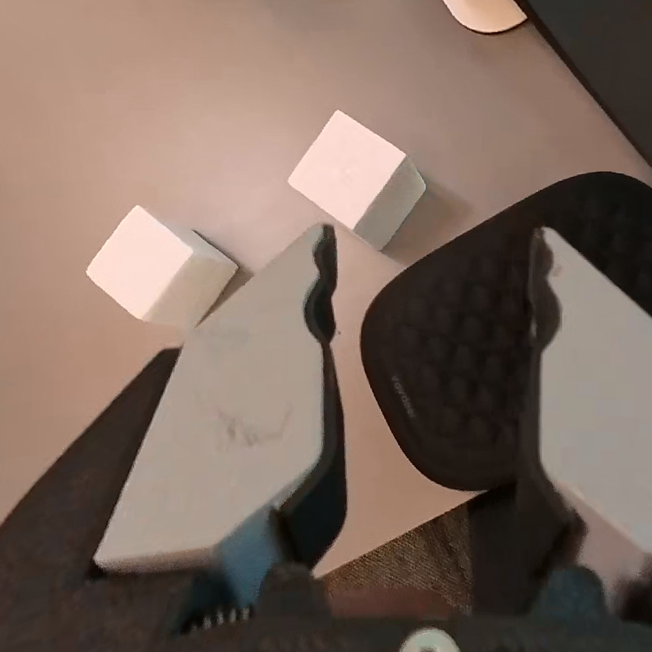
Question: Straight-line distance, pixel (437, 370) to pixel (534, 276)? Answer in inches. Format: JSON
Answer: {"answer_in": 7}

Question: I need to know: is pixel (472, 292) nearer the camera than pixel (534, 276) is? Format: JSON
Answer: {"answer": false}

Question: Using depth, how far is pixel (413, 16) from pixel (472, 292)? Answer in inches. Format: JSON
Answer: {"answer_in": 7}

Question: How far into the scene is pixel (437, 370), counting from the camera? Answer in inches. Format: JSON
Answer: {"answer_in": 11}

